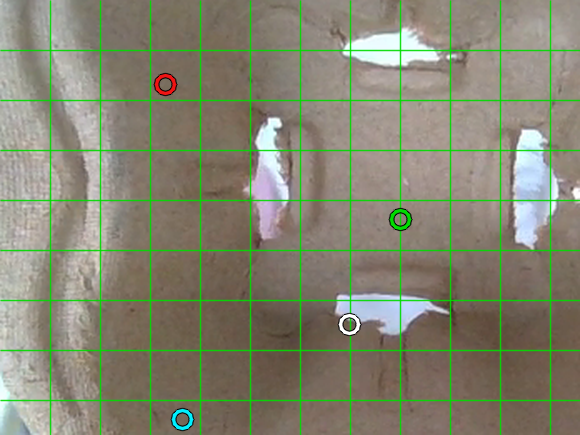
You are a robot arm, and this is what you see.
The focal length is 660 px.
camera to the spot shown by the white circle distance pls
Approx. 116 millimeters.
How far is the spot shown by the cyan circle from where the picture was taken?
Approx. 93 millimeters.
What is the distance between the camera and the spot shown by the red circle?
Approx. 96 millimeters.
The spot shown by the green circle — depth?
Approx. 111 millimeters.
